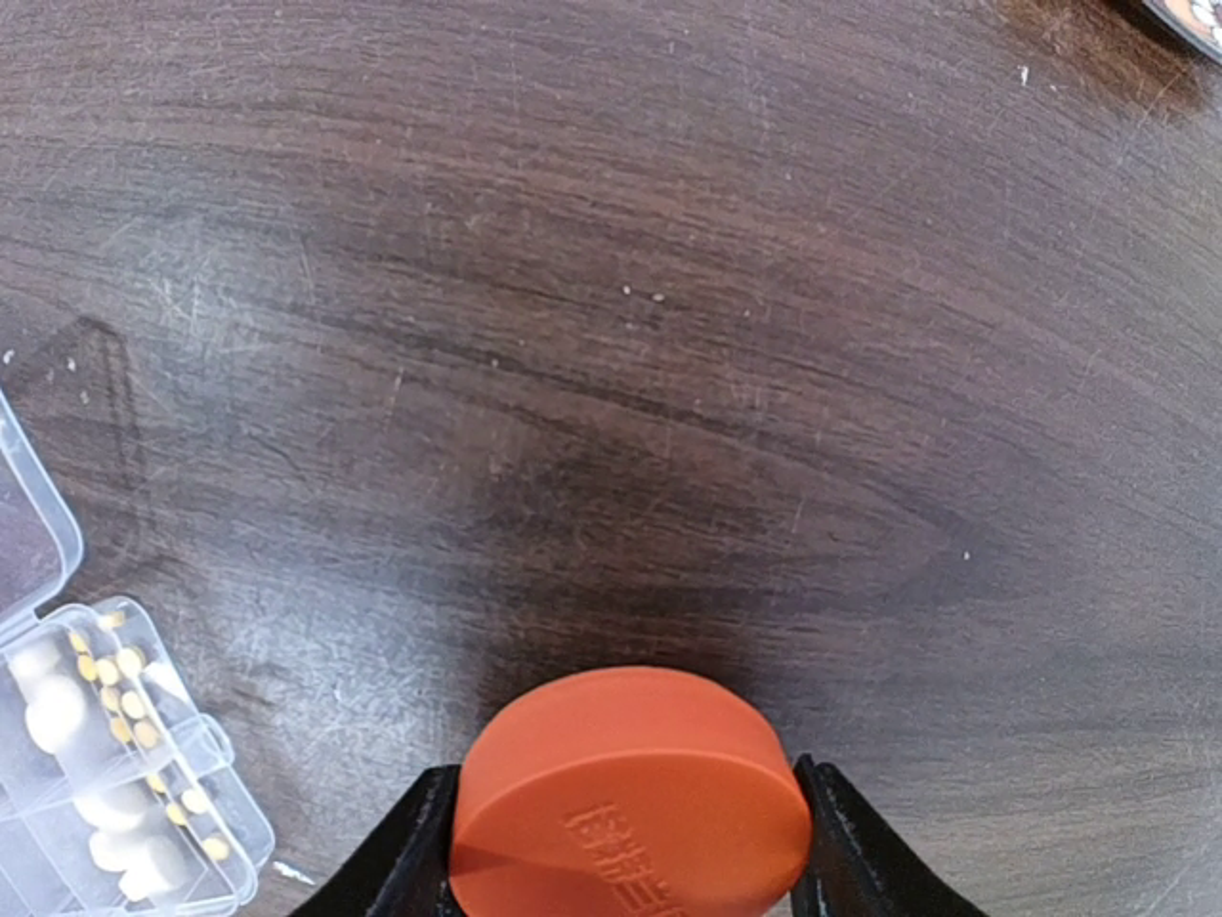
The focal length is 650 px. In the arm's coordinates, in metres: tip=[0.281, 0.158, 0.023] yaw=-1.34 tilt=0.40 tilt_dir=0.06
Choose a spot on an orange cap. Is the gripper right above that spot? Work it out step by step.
Orange cap: at (625, 791)
Where the gripper would land: (630, 801)
Offset right in the picture ≈ -0.002 m
Offset up in the picture ≈ 0.015 m
Picture right, in the arm's axes = (cos(yaw), sin(yaw)) = (cos(-1.34), sin(-1.34)) = (0.229, -0.973)
Picture up, in the arm's axes = (-sin(yaw), cos(yaw)) = (0.973, 0.229)
Move = offset right · picture right + offset up · picture up = -0.002 · (0.229, -0.973) + 0.015 · (0.973, 0.229) = (0.014, 0.005) m
Goal = tip + move = (0.281, 0.158) + (0.014, 0.005) = (0.295, 0.163) m
Distance to move = √(0.014² + 0.005²) = 0.015 m
Lined up (within 0.02 m)? 0.015 < 0.02, so yes
